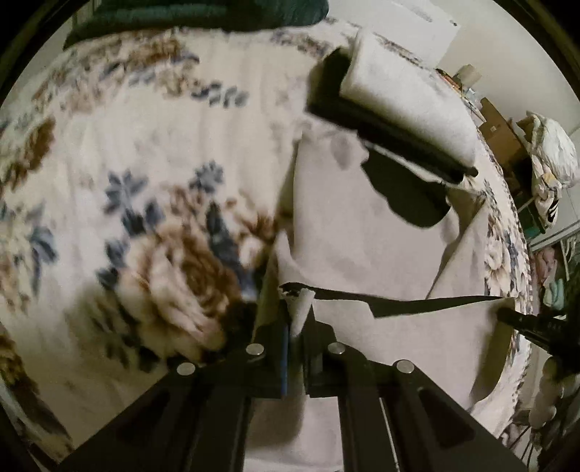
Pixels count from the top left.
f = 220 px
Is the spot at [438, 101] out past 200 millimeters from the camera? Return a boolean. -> True
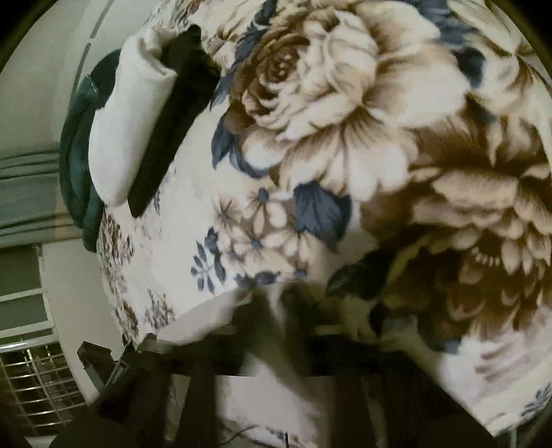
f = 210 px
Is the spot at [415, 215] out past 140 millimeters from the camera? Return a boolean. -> False
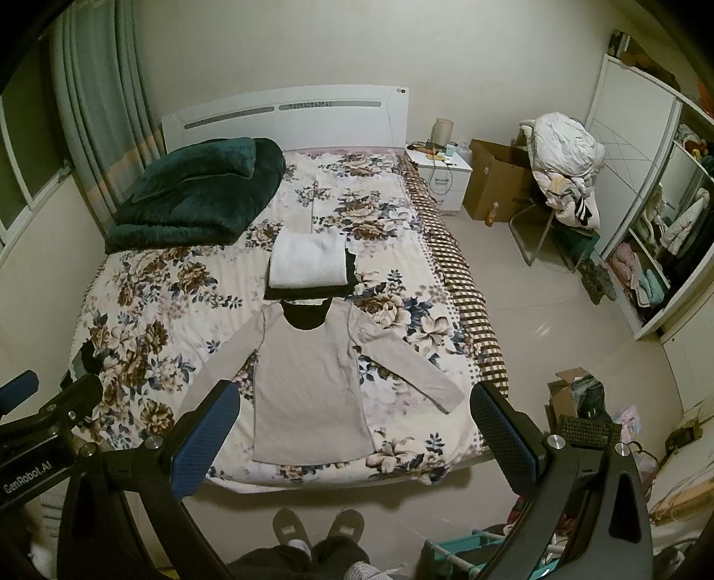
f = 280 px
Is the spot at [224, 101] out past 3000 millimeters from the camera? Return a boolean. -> False
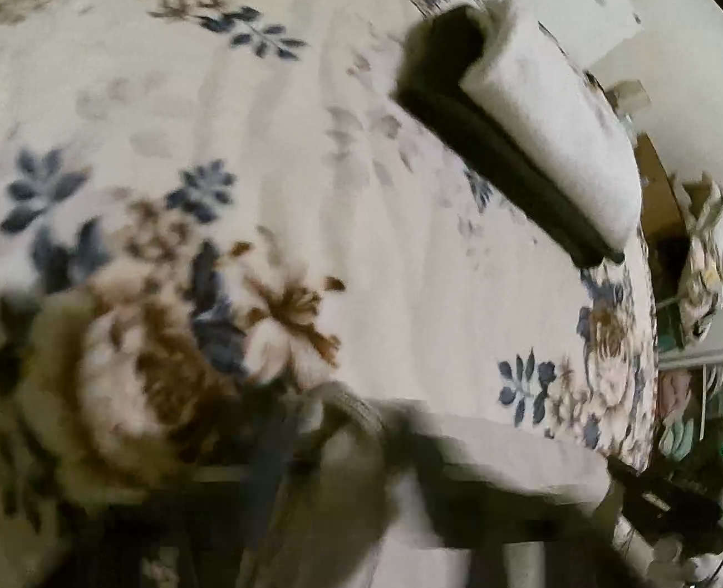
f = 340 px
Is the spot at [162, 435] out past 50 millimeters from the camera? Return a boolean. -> True
